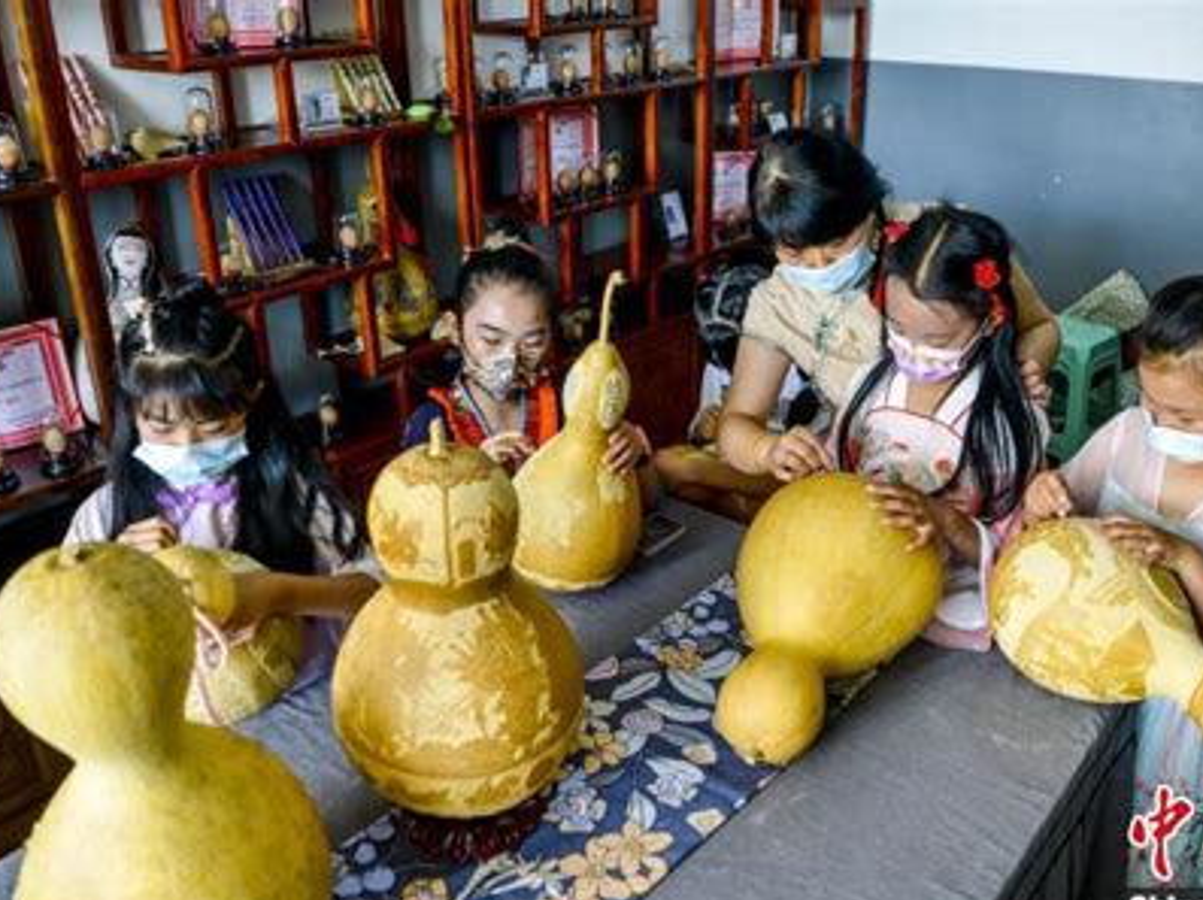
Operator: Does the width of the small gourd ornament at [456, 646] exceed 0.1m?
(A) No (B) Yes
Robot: B
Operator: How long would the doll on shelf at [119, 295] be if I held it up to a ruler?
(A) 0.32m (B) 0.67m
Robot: A
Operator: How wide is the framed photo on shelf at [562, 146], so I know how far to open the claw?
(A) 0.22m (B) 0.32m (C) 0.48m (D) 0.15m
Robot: A
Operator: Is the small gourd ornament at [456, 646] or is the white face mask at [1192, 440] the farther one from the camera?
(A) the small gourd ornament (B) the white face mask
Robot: B
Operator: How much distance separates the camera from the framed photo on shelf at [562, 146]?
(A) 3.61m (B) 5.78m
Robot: A
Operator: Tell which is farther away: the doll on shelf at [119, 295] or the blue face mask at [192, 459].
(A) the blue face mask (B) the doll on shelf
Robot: B
